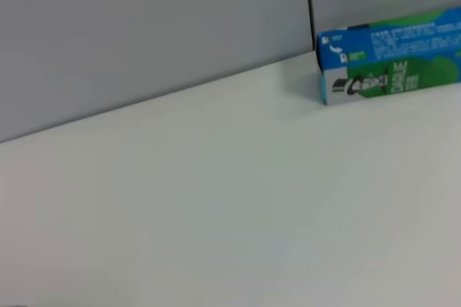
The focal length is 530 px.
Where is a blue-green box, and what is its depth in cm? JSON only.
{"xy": [426, 58], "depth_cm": 45.9}
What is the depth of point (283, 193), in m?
0.481
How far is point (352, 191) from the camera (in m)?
0.468
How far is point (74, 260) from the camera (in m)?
0.488
